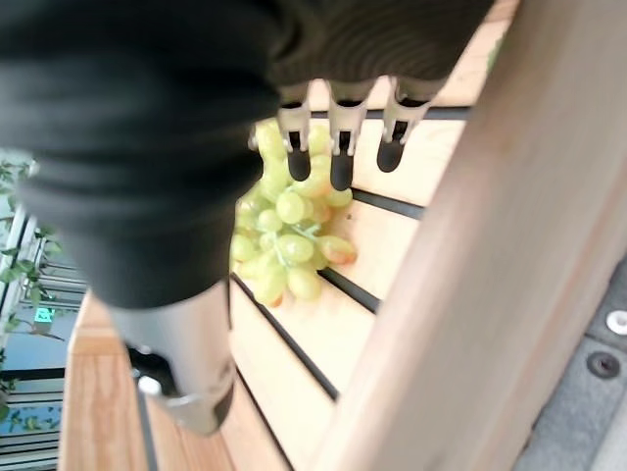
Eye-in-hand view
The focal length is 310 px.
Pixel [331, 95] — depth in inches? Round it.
4

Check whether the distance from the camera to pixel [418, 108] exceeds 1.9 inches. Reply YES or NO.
YES

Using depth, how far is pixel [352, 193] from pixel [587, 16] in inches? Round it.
7

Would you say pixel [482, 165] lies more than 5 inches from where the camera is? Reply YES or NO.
NO

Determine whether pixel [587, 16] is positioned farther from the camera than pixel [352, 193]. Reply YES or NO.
NO

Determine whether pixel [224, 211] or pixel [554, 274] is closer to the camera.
pixel [224, 211]

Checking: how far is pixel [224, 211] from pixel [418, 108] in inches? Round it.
4

